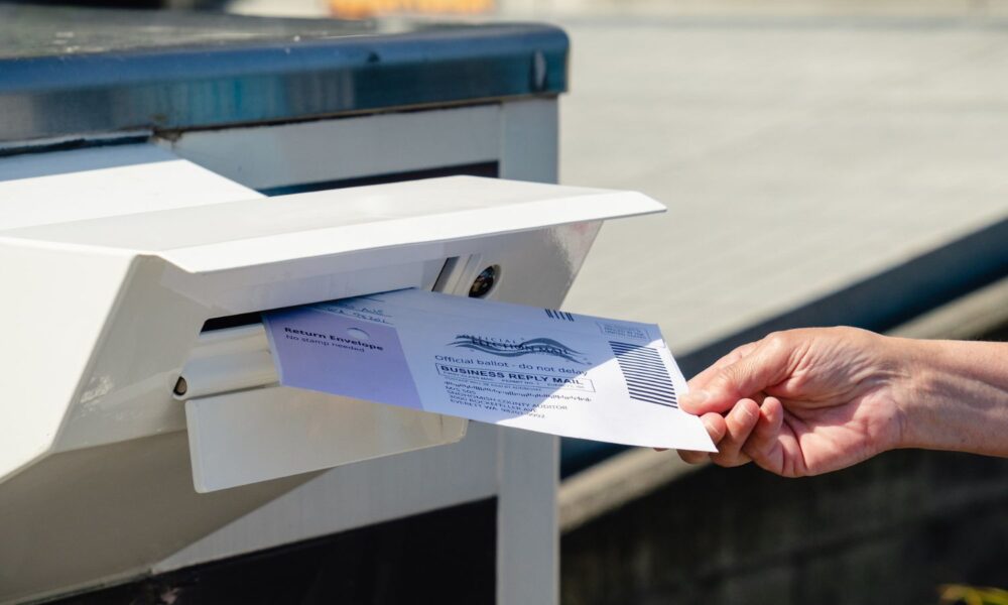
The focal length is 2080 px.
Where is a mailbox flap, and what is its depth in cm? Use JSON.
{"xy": [298, 435], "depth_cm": 100.7}
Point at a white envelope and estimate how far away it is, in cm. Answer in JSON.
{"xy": [490, 365], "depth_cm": 98.7}
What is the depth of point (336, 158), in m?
1.26
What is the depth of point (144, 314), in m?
0.92
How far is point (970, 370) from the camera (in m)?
1.26
